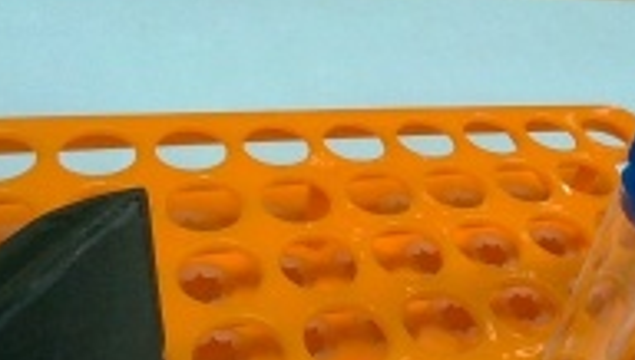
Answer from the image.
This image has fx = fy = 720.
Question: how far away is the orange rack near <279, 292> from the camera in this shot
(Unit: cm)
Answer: Seen from the camera, the orange rack near <279, 292> lies at a depth of 16.2cm.

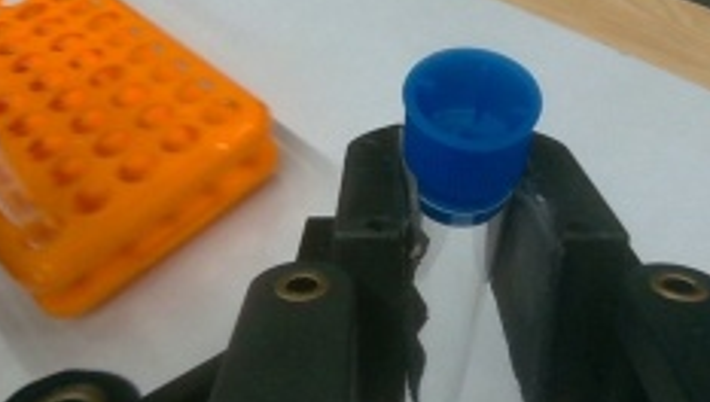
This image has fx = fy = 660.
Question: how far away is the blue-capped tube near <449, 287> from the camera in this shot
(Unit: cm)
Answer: Seen from the camera, the blue-capped tube near <449, 287> lies at a depth of 9.5cm.

